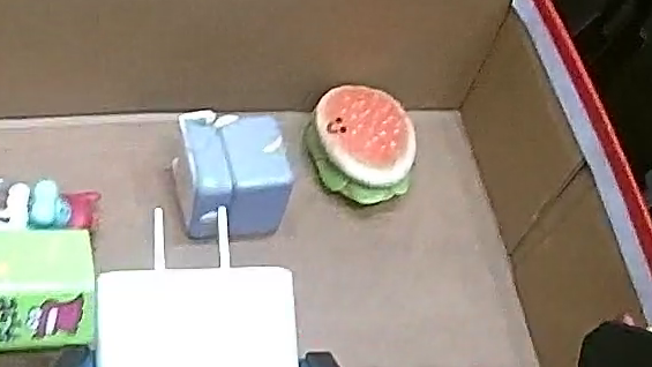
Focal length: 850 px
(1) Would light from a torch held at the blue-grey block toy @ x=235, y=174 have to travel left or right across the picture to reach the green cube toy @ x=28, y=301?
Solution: left
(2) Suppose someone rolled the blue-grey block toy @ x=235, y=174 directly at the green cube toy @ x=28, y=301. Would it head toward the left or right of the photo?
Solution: left
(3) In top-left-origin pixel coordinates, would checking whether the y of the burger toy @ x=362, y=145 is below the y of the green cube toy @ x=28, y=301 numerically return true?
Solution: yes
